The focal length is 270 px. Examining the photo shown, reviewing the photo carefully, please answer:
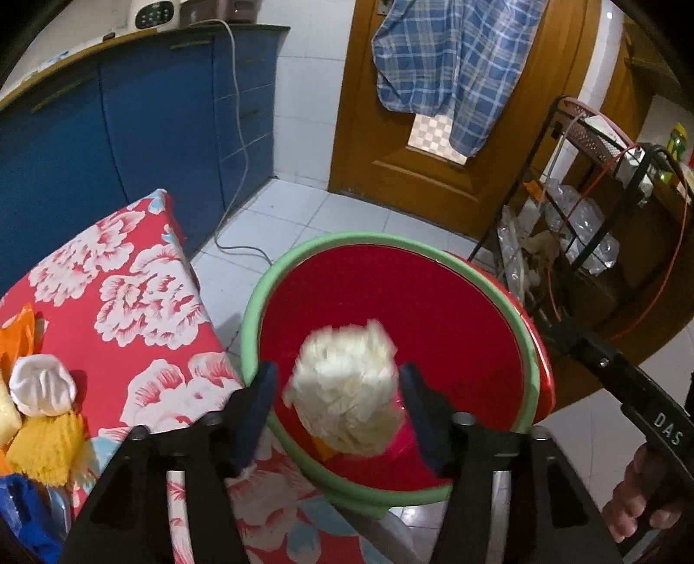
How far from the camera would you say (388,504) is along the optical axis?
128mm

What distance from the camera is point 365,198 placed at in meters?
1.199

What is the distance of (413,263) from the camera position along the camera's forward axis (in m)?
0.282

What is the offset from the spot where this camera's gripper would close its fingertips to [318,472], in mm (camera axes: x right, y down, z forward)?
(-13, 68, 2)

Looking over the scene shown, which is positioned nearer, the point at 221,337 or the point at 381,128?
the point at 221,337

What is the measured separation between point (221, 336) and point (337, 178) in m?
0.856

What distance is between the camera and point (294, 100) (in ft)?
2.959

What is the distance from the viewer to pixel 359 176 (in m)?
1.115

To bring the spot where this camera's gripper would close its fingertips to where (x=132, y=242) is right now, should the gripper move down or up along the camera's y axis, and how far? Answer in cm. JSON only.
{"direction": "up", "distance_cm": 8.8}

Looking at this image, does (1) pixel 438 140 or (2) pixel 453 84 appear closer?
(2) pixel 453 84

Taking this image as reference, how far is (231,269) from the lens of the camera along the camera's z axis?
2.885ft

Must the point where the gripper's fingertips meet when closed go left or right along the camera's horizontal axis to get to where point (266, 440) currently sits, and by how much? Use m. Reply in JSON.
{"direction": "left", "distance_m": 0.040}

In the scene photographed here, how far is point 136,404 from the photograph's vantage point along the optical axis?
0.400ft

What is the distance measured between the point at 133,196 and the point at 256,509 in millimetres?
735

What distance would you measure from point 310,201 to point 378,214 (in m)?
0.317

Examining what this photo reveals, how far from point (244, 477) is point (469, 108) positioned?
101.9 cm

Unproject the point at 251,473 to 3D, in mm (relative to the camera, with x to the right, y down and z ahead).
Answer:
(-48, 95, 115)

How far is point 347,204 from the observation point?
118.2 centimetres

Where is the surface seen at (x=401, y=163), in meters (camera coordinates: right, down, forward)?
(0.253, -0.559, 1.006)

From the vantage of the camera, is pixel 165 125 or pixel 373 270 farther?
pixel 165 125

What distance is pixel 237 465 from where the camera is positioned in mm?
64

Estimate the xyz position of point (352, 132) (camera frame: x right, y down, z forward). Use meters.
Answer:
(0.048, -0.675, 0.954)

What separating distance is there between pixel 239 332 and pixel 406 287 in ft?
1.951

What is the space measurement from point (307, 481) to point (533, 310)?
51.6 cm

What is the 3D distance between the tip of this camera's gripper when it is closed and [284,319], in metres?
0.128

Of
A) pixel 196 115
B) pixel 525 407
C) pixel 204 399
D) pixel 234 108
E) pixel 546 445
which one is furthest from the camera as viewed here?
pixel 234 108

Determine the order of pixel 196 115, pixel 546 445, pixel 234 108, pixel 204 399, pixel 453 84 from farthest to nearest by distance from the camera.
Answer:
pixel 234 108 → pixel 453 84 → pixel 196 115 → pixel 204 399 → pixel 546 445
